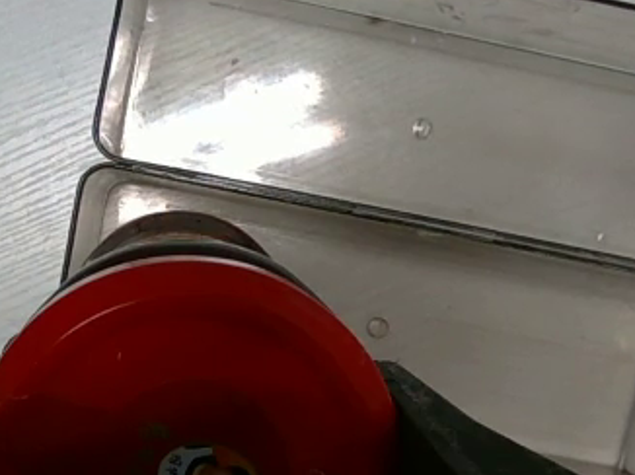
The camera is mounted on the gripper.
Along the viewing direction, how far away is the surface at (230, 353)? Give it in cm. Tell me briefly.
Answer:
It's about 11.0 cm away.
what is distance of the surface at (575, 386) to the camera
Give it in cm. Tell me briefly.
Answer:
I'd say 31.4 cm.
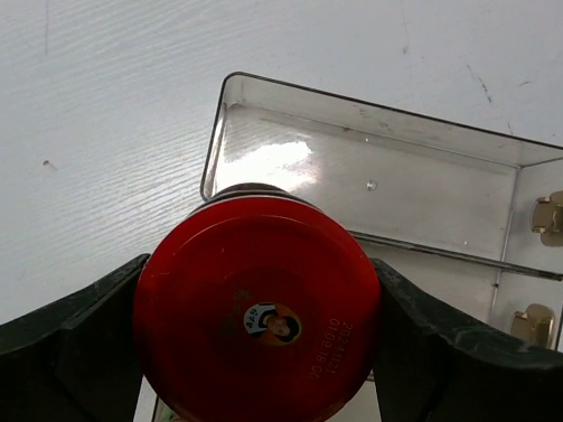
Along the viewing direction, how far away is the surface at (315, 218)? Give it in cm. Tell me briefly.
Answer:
It's about 11.4 cm away.
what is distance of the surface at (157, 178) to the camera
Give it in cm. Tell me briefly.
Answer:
I'd say 29.9 cm.
